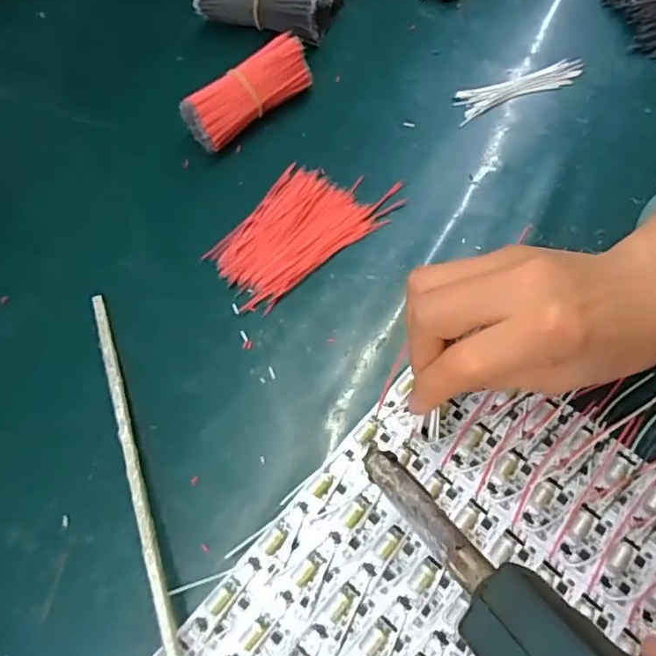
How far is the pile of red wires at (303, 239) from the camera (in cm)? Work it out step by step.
Opposite edges: (239, 306), (402, 186)
Physical span ≈ 12.8 cm
Span in pixels = √((402 − 239)² + (306 − 186)²) = 202 px
Focal length ≈ 560 px
Distance from the camera = focal length × physical span ÷ span in pixels = 560 × 12.8 ÷ 202 = 35.5 cm
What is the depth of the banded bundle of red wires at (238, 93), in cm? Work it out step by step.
Opposite edges: (189, 131), (304, 54)
Physical span ≈ 9.4 cm
Span in pixels = √((304 − 189)² + (131 − 54)²) = 138 px
Distance from the camera = focal length × physical span ÷ span in pixels = 560 × 9.4 ÷ 138 = 38.1 cm
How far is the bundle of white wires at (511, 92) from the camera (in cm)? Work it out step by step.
Opposite edges: (460, 106), (581, 62)
Physical span ≈ 9.1 cm
Span in pixels = √((581 − 460)² + (106 − 62)²) = 129 px
Distance from the camera = focal length × physical span ÷ span in pixels = 560 × 9.1 ÷ 129 = 39.5 cm
